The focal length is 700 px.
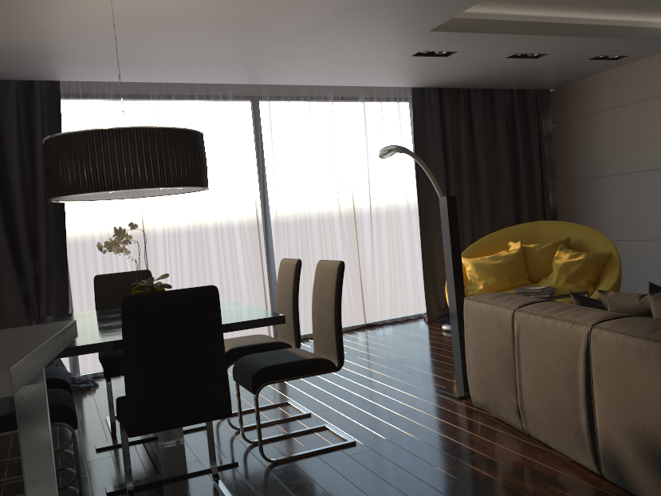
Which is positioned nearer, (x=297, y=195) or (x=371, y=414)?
(x=371, y=414)

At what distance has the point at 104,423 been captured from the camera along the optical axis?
4.75m

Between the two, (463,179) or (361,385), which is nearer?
(361,385)

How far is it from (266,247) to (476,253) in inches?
82.3

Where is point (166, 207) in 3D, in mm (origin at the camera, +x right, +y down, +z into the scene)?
(-1517, -376, 6663)

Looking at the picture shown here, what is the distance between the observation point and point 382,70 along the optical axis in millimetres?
6328

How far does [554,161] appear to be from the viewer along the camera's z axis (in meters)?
8.33

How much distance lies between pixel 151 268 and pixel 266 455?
3.27 metres

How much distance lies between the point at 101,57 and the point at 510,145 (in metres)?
4.80

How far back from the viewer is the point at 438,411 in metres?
4.13

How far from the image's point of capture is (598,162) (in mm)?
7431

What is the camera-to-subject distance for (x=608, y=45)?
5967 millimetres

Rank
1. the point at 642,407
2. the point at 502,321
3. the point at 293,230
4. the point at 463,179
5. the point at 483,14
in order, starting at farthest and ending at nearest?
1. the point at 463,179
2. the point at 293,230
3. the point at 483,14
4. the point at 502,321
5. the point at 642,407

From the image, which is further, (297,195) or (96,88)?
(297,195)

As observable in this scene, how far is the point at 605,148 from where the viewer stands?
23.9 ft

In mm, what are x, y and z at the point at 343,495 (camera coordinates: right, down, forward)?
(56, 1062, 3030)

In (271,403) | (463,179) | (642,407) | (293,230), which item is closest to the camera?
(642,407)

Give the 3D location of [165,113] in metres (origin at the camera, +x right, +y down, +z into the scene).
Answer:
(-1.51, -1.24, 6.61)

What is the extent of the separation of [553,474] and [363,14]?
305 cm

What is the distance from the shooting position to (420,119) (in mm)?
7509

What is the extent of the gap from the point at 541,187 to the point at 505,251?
2.40 m

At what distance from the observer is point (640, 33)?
5835mm

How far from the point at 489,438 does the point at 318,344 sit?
106 centimetres
